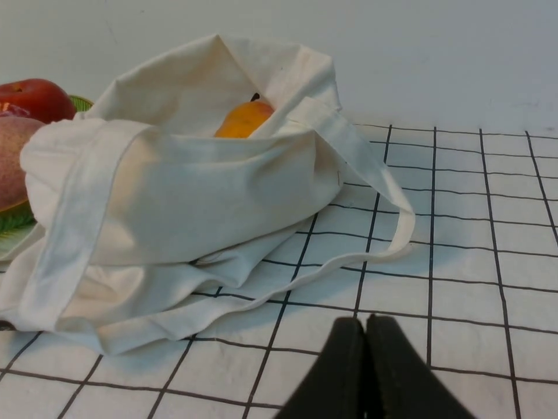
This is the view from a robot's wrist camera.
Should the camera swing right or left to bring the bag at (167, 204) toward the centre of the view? Left
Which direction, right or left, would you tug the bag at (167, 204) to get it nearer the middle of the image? Right
